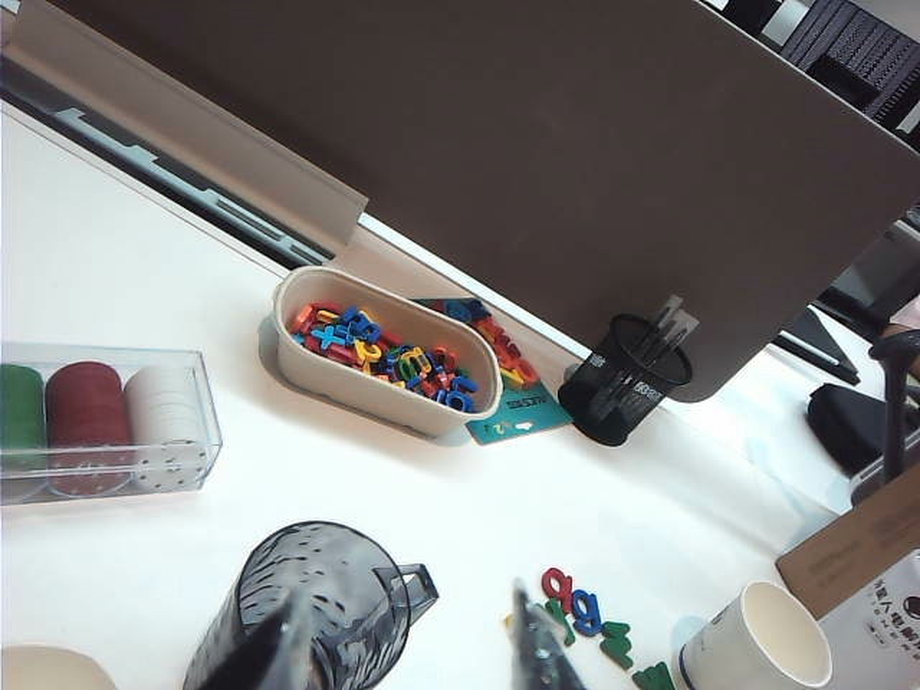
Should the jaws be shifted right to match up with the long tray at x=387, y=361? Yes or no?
No

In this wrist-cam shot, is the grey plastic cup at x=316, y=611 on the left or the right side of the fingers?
left

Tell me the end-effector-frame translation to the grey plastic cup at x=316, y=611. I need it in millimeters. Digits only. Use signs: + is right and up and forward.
-72, -213, 152

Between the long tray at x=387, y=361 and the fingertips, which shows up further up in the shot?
The long tray at x=387, y=361

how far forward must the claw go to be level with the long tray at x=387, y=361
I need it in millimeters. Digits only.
371

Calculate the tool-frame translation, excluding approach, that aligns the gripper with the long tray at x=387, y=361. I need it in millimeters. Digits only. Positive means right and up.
-63, -202

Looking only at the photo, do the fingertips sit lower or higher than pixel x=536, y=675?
Higher

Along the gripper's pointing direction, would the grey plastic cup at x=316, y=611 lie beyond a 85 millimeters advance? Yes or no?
Yes

